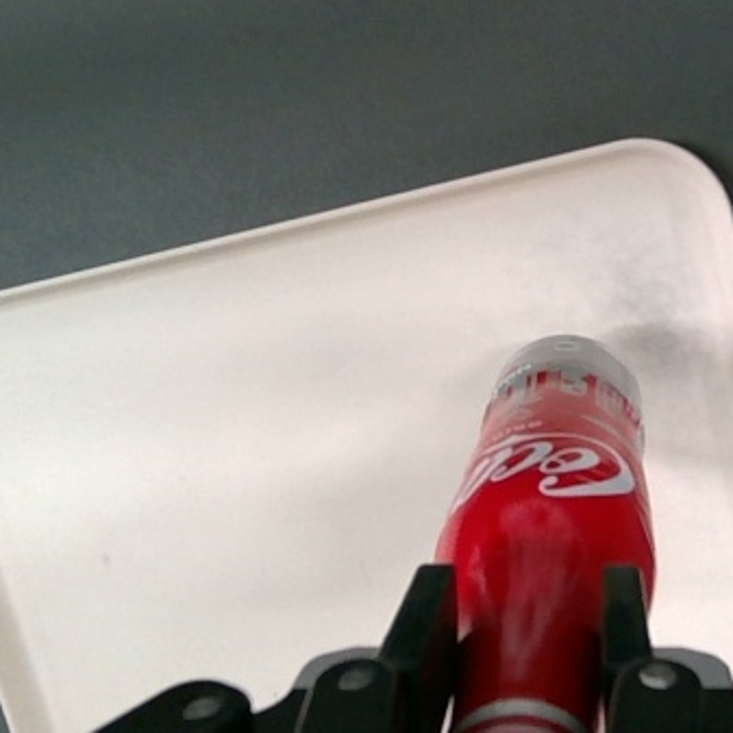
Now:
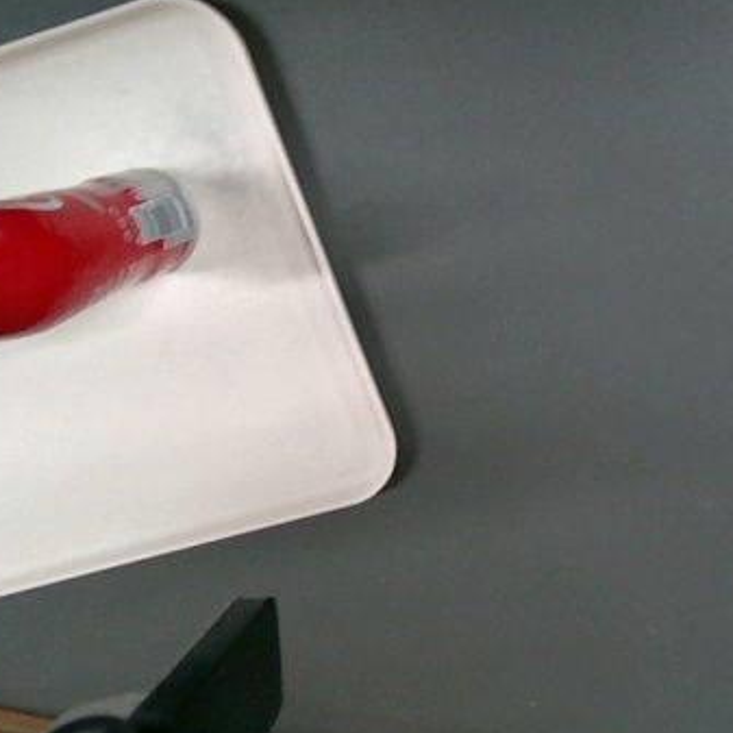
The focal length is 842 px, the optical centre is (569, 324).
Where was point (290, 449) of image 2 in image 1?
hidden
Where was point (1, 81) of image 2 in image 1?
[411, 224]
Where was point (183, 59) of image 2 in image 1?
[638, 216]
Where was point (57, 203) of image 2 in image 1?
[537, 410]
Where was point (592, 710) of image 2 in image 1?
out of view
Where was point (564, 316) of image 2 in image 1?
out of view
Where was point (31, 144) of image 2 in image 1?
[431, 300]
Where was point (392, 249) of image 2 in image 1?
out of view
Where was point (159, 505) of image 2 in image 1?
out of view
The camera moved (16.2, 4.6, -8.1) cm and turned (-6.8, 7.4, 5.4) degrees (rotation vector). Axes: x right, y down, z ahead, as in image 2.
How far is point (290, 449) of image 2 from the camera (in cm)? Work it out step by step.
Same point in image 1: hidden, so can't triangulate
Estimated depth ~ 45.0 cm
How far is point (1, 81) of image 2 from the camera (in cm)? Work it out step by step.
Same point in image 1: (411, 224)
Lens distortion: too large to triangulate
Estimated depth ~ 39.7 cm
